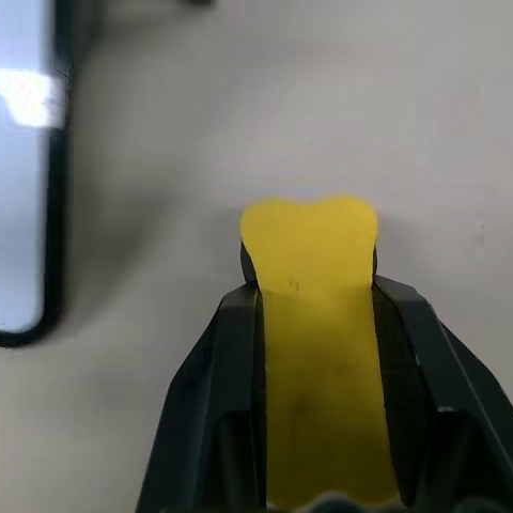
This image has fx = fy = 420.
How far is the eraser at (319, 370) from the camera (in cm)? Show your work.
True size ~ 6.1 cm
Endpoints: (307, 204), (329, 490)
Apparent size = sqrt((329 - 307)**2 + (490 - 204)**2) = 287 px
Distance = focal length * true size / apparent size = 420 * 6.1 / 287 = 8.9 cm
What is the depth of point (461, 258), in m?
0.138
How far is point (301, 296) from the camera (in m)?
0.092
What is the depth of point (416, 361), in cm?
6.6
